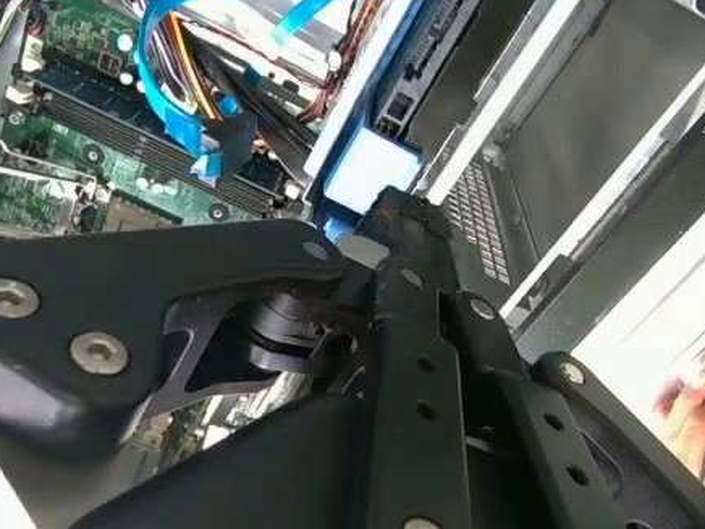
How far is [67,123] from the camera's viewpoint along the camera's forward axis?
34.2cm

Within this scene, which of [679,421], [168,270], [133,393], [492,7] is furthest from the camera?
[679,421]

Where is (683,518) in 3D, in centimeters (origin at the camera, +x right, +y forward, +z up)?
(4.9, 9.4, -3.8)

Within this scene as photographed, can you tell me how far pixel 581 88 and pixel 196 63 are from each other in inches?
6.78

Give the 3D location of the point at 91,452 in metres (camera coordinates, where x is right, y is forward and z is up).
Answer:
(-0.028, 0.069, -0.020)

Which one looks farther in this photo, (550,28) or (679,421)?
(679,421)

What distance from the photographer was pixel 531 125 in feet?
1.089

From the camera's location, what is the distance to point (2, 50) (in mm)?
335

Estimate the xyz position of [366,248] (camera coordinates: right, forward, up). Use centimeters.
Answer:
(0.3, 13.2, 0.3)

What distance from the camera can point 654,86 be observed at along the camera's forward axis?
8.79 inches

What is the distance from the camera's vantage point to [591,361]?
44.3 cm

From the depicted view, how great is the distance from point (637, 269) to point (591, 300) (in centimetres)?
1.7

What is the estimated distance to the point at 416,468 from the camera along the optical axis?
0.072m

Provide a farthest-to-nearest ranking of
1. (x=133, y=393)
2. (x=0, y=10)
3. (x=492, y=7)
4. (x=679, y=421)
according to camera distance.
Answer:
(x=679, y=421)
(x=0, y=10)
(x=492, y=7)
(x=133, y=393)

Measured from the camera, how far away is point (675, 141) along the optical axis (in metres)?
0.176

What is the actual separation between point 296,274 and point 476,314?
0.130ft

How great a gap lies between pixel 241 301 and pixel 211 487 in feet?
0.146

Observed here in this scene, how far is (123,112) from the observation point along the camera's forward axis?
1.038 feet

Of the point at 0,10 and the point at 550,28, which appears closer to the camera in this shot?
the point at 550,28

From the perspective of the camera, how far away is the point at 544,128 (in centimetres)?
31.3

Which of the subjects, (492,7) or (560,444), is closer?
(560,444)
